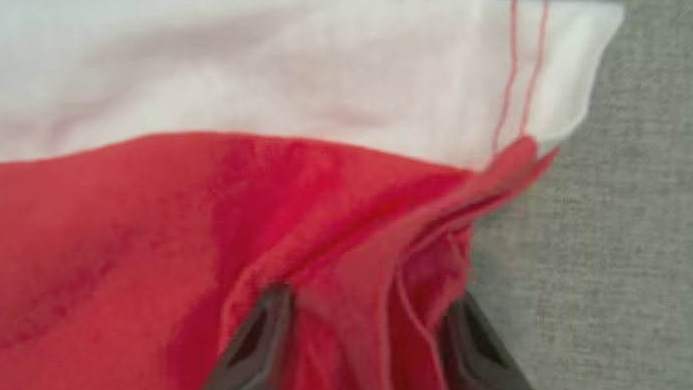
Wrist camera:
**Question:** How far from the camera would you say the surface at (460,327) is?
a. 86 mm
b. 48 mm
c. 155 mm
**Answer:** a

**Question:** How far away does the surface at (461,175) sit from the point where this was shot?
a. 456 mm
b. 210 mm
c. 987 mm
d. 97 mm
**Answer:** d

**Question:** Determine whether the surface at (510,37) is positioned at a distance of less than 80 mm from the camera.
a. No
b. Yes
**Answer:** a

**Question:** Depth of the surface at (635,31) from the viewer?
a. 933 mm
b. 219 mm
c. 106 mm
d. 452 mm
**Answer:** c

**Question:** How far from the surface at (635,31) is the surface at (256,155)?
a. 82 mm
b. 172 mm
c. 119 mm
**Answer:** a

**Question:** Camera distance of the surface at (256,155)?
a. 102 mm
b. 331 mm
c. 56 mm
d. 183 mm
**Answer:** a

